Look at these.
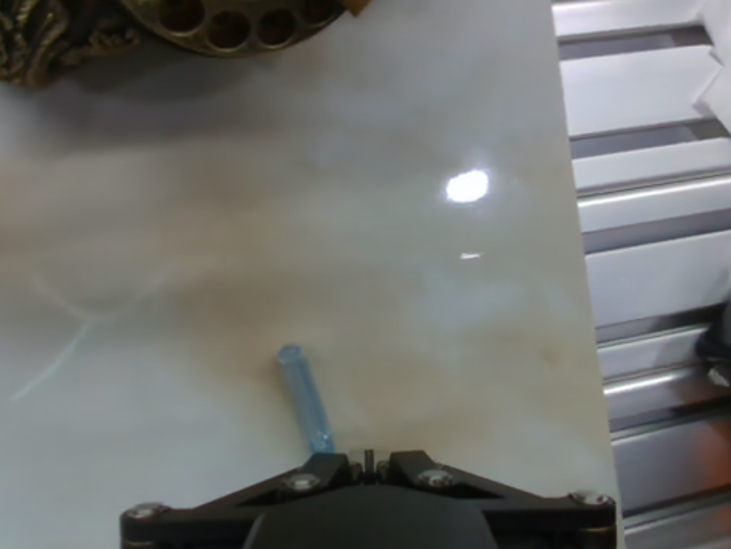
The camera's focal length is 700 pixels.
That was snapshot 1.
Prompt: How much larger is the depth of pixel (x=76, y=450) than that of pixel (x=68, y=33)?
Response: about 1.7 inches

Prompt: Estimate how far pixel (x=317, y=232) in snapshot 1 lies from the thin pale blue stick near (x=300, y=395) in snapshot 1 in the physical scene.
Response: about 2.5 inches

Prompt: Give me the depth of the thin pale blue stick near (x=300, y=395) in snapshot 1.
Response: about 10.5 inches

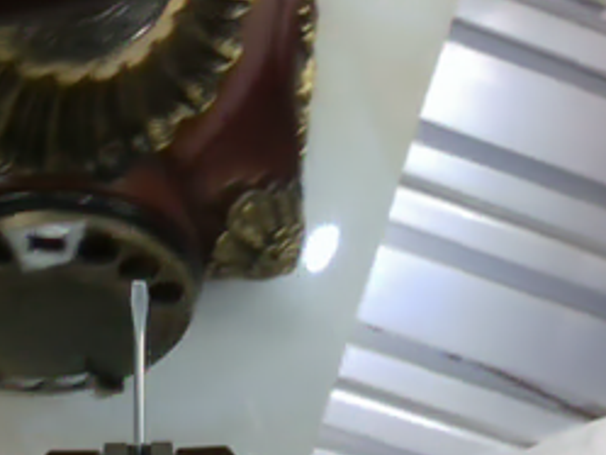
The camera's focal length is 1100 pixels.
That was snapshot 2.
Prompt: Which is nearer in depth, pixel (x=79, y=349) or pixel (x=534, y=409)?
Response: pixel (x=79, y=349)

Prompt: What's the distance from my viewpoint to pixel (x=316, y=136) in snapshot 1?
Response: about 10.4 inches

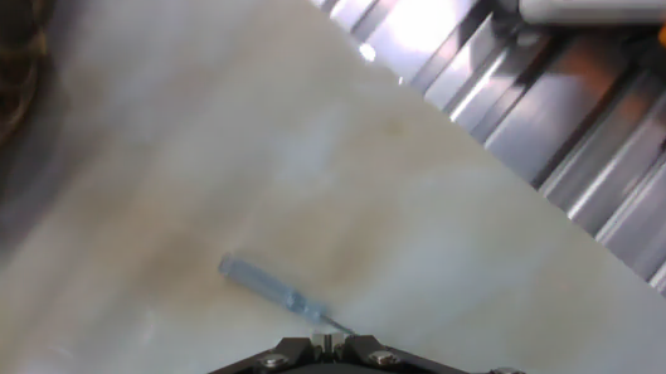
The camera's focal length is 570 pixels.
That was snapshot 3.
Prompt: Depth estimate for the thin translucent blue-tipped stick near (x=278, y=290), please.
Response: about 11.2 inches

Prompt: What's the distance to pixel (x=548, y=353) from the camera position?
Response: about 11.4 inches

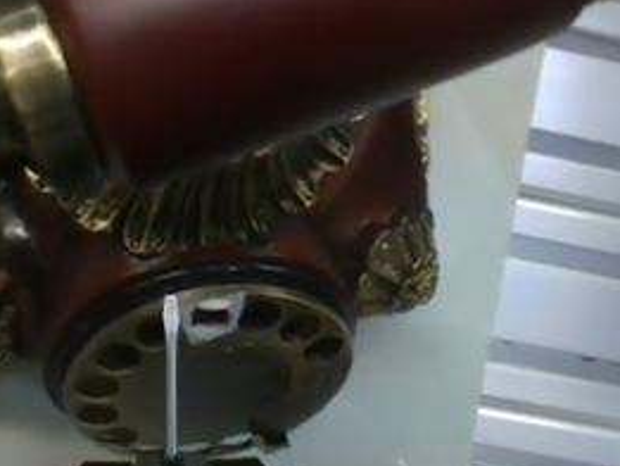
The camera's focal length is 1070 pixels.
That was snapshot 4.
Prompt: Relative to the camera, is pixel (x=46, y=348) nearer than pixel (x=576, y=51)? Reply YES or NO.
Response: YES

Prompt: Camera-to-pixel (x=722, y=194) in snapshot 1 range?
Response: about 11.8 inches

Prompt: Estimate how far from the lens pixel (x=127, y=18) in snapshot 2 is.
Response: about 8.9 inches

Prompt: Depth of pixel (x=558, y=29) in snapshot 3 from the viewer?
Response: about 11.0 inches

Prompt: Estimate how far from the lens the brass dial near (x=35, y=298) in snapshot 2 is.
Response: about 11.3 inches

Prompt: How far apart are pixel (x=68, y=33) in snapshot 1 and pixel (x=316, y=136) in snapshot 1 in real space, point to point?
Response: about 3.5 inches

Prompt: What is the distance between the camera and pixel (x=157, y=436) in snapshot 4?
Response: about 12.1 inches

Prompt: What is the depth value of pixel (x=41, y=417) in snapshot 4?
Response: about 14.7 inches

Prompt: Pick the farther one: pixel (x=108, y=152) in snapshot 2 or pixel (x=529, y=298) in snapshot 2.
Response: pixel (x=529, y=298) in snapshot 2

